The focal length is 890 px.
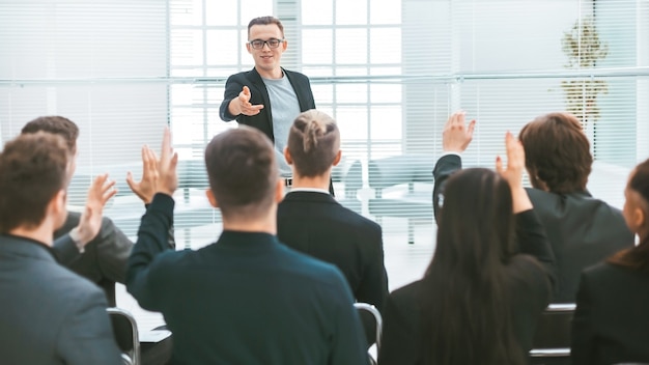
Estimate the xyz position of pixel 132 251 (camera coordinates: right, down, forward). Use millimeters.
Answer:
(-524, 188, 2412)

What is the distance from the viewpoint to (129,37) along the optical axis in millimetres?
5477

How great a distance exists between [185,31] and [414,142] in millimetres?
1597

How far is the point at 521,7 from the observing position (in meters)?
5.54

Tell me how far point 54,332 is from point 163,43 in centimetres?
376

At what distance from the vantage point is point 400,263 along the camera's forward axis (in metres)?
5.70

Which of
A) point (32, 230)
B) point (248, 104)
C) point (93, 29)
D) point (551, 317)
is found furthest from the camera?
point (93, 29)

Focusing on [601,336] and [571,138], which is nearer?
[601,336]

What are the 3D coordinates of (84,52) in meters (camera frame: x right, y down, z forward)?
(-1.49, -0.81, 5.48)

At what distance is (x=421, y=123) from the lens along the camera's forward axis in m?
5.62

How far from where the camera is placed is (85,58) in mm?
5480

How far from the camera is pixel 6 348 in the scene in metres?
1.99

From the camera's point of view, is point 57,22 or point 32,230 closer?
point 32,230

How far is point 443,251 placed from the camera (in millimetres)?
2184

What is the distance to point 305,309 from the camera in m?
2.04

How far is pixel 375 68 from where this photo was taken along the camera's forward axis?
5562mm

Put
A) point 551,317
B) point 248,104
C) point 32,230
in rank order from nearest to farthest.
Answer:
1. point 32,230
2. point 551,317
3. point 248,104

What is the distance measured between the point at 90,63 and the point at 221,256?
12.2 feet

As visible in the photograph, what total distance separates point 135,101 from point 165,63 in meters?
0.30

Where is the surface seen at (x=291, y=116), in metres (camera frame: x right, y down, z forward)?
(-0.17, -0.35, 4.70)

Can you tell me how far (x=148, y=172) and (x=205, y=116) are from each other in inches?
117

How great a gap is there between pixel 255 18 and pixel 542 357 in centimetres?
297

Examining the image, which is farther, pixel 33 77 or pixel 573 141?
pixel 33 77
